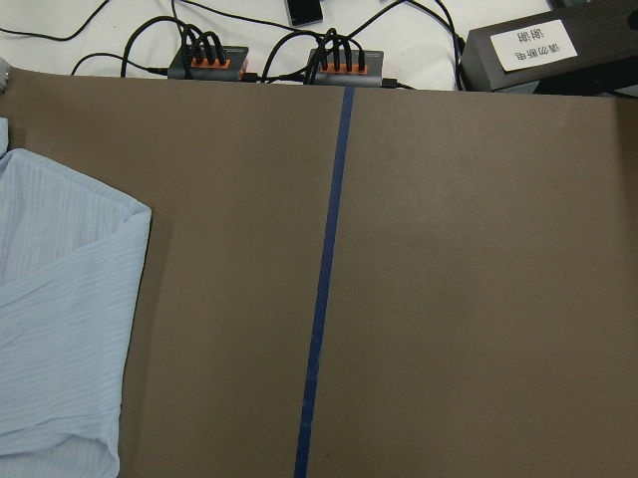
Which one's further back, the surface at x=159, y=232 or the surface at x=139, y=21?
Answer: The surface at x=139, y=21.
Let me know the depth of the surface at x=617, y=105. Give it in m.
Answer: 0.433 metres.
What's the depth of the surface at x=492, y=181 in this frame? Give it in m.
Answer: 0.425 metres.
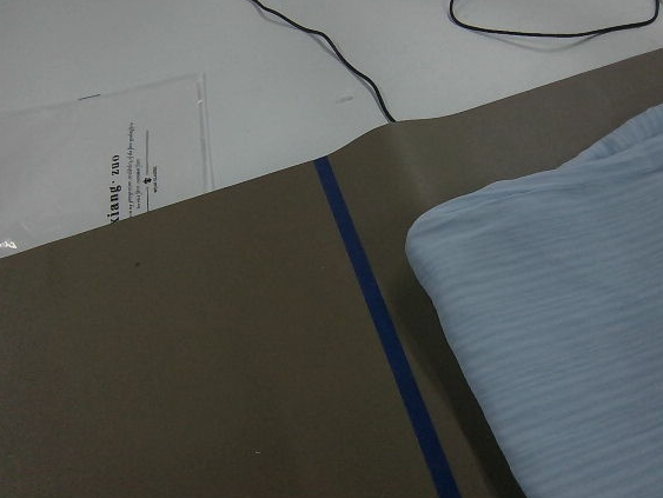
Which one's further back, the surface at x=482, y=2 or the surface at x=582, y=216?
Answer: The surface at x=482, y=2.
Let me know the depth of the surface at x=134, y=44. Give it in m.
Answer: 0.637 metres.
What's the depth of the surface at x=347, y=327 in this frame? Give it in m.
Answer: 0.315 metres.
